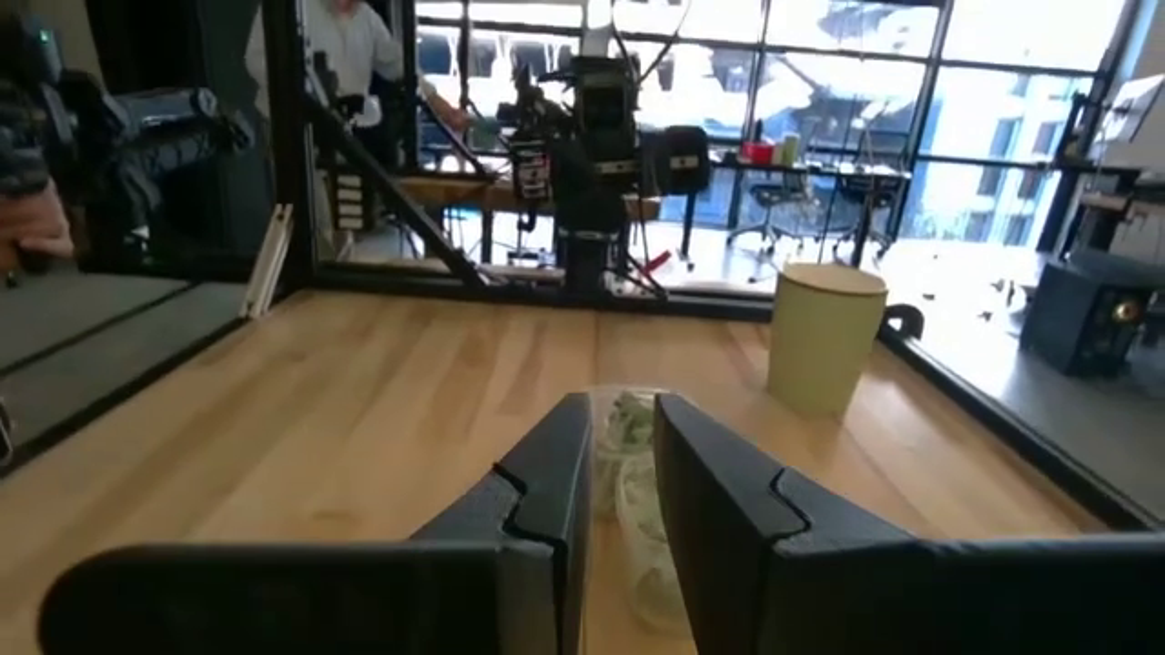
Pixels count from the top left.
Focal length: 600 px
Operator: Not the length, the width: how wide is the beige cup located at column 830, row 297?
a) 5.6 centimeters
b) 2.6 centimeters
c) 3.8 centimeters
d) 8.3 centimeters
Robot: d)
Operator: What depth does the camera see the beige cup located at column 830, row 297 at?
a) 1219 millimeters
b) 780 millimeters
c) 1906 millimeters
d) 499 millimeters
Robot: d)
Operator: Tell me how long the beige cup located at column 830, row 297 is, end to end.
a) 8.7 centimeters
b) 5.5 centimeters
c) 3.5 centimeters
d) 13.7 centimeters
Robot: d)
